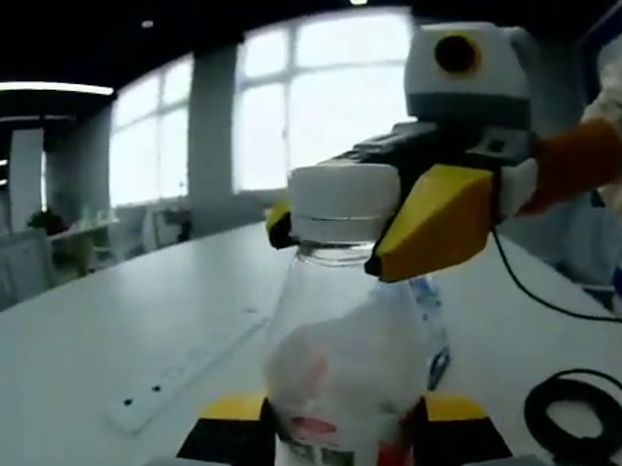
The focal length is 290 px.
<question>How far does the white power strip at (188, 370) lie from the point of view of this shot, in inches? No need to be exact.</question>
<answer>Close to 10 in.</answer>
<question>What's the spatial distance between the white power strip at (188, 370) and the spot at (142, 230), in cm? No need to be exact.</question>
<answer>approx 273 cm</answer>
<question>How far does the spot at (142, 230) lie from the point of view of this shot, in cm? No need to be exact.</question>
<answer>Maybe 252 cm.</answer>
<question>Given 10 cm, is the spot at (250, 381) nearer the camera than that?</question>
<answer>No.</answer>
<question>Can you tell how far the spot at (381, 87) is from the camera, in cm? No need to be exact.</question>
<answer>Close to 220 cm.</answer>
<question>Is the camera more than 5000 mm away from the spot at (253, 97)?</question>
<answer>No.</answer>
